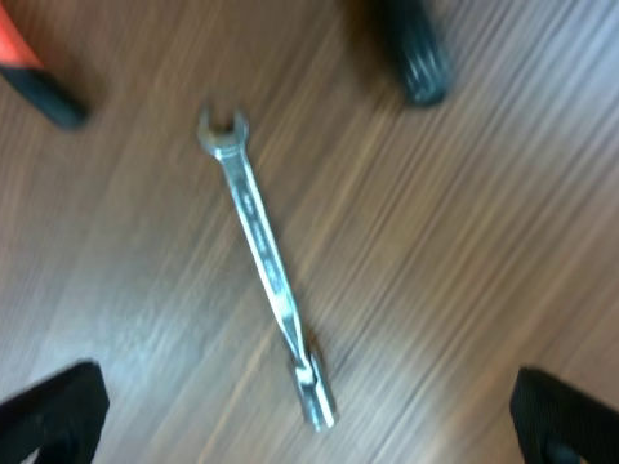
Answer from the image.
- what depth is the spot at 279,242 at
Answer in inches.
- I'd say 7.3 in.
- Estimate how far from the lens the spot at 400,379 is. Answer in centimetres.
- Roughly 21.0 cm.
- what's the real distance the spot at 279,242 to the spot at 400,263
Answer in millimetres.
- Somewhere around 56 mm.
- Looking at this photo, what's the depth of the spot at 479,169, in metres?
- Its depth is about 0.179 m.
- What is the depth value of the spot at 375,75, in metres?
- I'd say 0.166 m.
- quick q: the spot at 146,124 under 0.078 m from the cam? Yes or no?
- no
